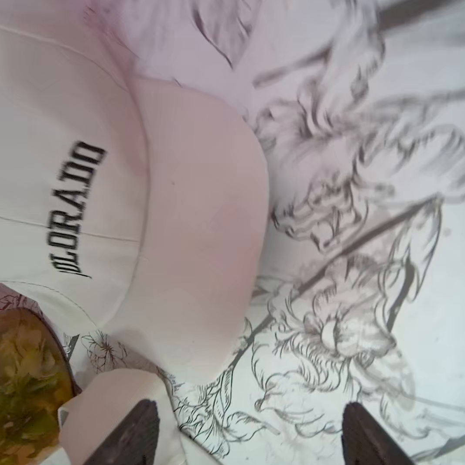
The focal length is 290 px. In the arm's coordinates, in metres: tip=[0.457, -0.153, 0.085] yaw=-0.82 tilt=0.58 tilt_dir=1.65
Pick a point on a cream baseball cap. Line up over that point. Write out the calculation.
Cream baseball cap: pixel (97, 176)
Going straight down, the gripper lands at: (313, 335)
Offset right in the picture ≈ -0.105 m
Offset up in the picture ≈ 0.081 m
Picture right, in the arm's axes = (cos(yaw), sin(yaw)) = (cos(-0.82), sin(-0.82)) = (0.682, -0.731)
Picture up, in the arm's axes = (-sin(yaw), cos(yaw)) = (0.731, 0.682)
Move = offset right · picture right + offset up · picture up = -0.105 · (0.682, -0.731) + 0.081 · (0.731, 0.682) = (-0.012, 0.132) m
New position = tip + move = (0.457, -0.153) + (-0.012, 0.132) = (0.445, -0.021) m
Length of the move = √((-0.012)² + 0.132²) = 0.133 m
Lined up to begin with (within 0.02 m)? 0.133 ≥ 0.02, so no
